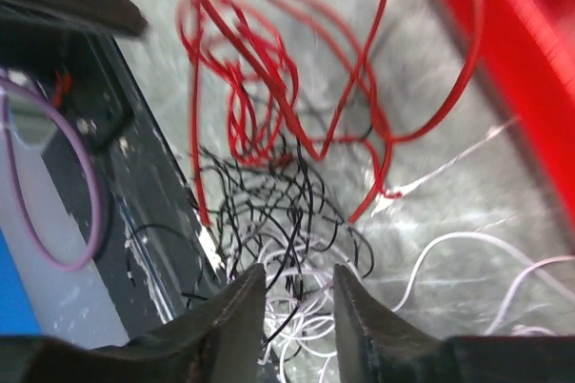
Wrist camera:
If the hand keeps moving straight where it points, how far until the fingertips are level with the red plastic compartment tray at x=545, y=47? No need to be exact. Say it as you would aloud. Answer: forty-one millimetres
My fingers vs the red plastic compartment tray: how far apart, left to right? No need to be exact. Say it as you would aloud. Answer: eighty-one millimetres to the right
